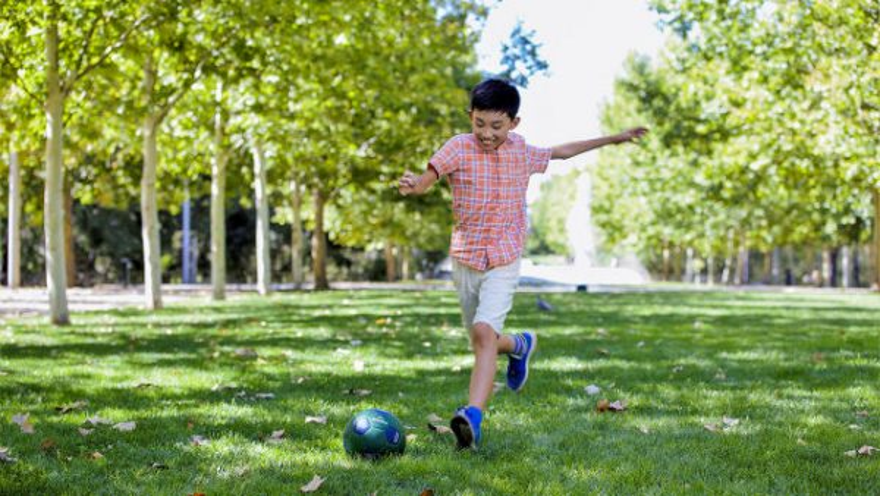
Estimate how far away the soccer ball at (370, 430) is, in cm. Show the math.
Opposite edges: (342, 437), (406, 437)
True size ≈ 33.1 cm
Apparent size = 406 - 342 = 64 px
Focal length ≈ 950 px
Distance from the camera = focal length · true size / apparent size = 950 · 33.1 / 64 = 491.3 cm
